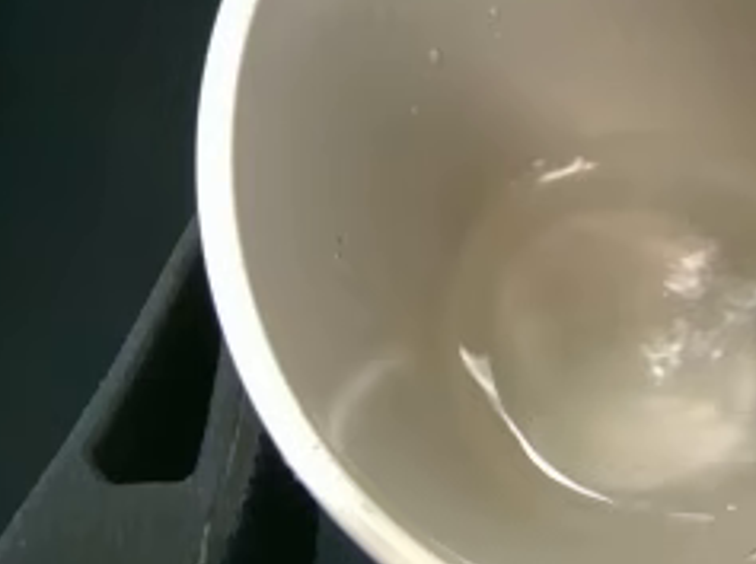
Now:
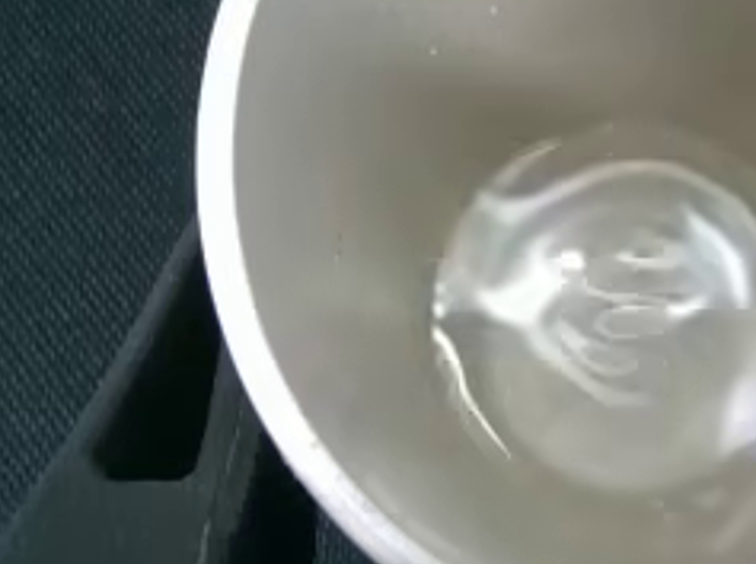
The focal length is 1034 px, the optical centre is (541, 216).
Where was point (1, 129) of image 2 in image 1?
[94, 269]
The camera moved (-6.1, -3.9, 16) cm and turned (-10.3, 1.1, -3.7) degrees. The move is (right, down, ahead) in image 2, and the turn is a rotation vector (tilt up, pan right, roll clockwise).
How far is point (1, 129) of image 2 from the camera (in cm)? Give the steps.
In image 1: (94, 269)
Lens distortion: small
Corrected for the turn = (94, 269) rotated by (10.3, -1.1, 3.7) degrees = (69, 52)
Parallax in y = 52 - 129 = -77 px
Pixels from centre = 52 - 216 = -164 px
Depth = (focal length · move down - pixels from centre · move ahead) / parallax = (1034 · (-3.9) - (-164) · 16) / (-77) = (-4032.6 - (-2624)) / (-77) = -1408.6 / (-77) = 18.3 cm
